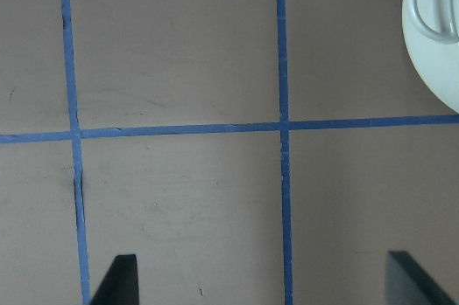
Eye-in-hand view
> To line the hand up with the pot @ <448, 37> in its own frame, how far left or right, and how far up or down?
Shift 17.0 centimeters to the right and 10.4 centimeters up.
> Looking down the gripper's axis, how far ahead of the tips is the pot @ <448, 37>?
Estimated 18.4 centimeters.
